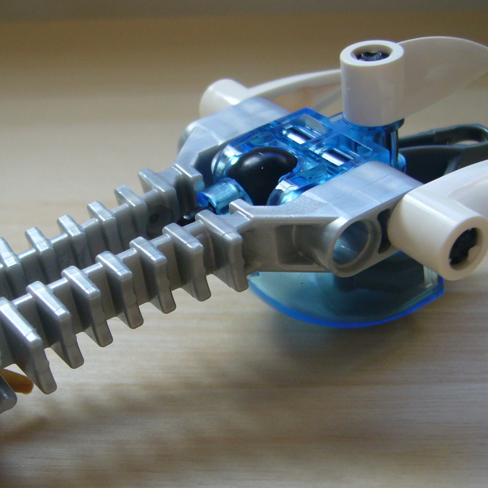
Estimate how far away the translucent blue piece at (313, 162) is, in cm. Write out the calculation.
Edges: (213, 176), (402, 123)
Actual size ≈ 2.5 cm
Size in pixels = √((402 − 213)² + (176 − 123)²) = 196 px
Focal length ≈ 860 px
Distance = focal length × actual size ÷ size in pixels = 860 × 2.5 ÷ 196 = 11.0 cm
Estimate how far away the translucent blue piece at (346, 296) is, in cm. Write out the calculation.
Edges: (266, 303), (443, 278)
Actual size ≈ 2.5 cm
Size in pixels = √((443 − 266)² + (303 − 278)²) = 179 px
Distance = focal length × actual size ÷ size in pixels = 860 × 2.5 ÷ 179 = 12.0 cm
